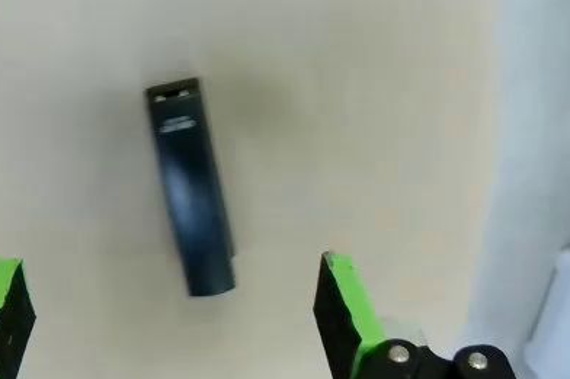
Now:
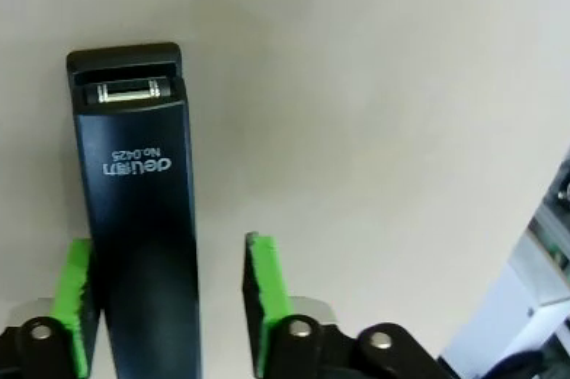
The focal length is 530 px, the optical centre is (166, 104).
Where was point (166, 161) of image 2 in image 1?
[192, 122]
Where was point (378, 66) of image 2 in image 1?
[314, 73]
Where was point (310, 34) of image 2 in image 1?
[267, 62]
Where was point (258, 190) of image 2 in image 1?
[266, 161]
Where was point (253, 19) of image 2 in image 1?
[235, 60]
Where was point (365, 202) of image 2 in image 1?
[340, 163]
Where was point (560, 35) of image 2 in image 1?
[445, 29]
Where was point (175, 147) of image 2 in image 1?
[196, 116]
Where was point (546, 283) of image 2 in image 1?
out of view
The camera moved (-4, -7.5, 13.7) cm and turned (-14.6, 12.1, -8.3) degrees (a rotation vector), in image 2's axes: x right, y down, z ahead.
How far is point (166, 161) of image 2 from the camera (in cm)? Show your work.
In image 1: (192, 122)
Lens distortion: small
Corrected for the turn = (192, 122) rotated by (14.6, -12.1, 8.3) degrees = (85, -20)
Shift in y = -20 − 161 = -181 px
Pixels from centre = -20 − 104 = -124 px
Depth = (focal length × move down − pixels from centre × move ahead) ÷ shift = (530 × (-7.5) − (-124) × 13.7) ÷ (-181) = (-3975 − (-1698.8)) ÷ (-181) = -2276.2 ÷ (-181) = 12.6 cm
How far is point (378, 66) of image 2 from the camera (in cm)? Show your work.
In image 1: (314, 73)
Lens distortion: too large to triangulate
Depth by eye ≈ 16.5 cm
